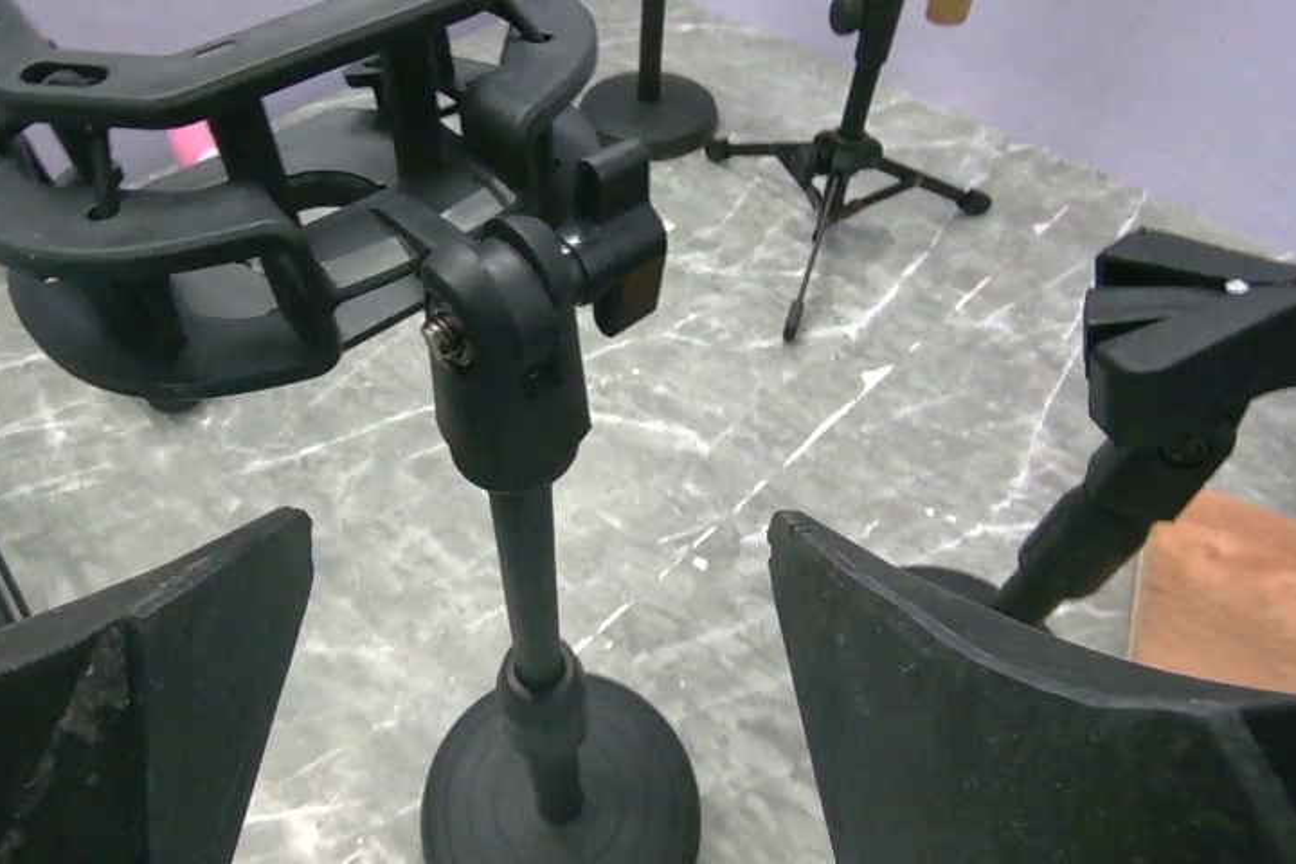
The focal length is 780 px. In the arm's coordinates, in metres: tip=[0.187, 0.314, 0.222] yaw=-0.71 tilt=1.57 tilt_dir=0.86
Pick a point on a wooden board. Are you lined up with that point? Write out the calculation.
Wooden board: at (1223, 621)
Spot straight below the gripper: (536, 526)
Offset right in the image ~ 0.286 m
Offset up in the image ~ 0.073 m, after correcting for the viewing angle (in raw pixels, the point is below the landing spot)
Image right, in the arm's axes = (cos(yaw), sin(yaw)) = (cos(-0.71), sin(-0.71)) = (0.758, -0.652)
Image up, in the arm's axes = (-sin(yaw), cos(yaw)) = (0.652, 0.758)
Move = offset right * image right + offset up * image up = 0.286 * (0.758, -0.652) + 0.073 * (0.652, 0.758) = (0.264, -0.131) m
Goal = tip + move = (0.187, 0.314) + (0.264, -0.131) = (0.451, 0.183) m
Length of the move = sqrt(0.264**2 + (-0.131)**2) = 0.295 m
Lined up (within 0.02 m)? 0.295 >= 0.02, so no
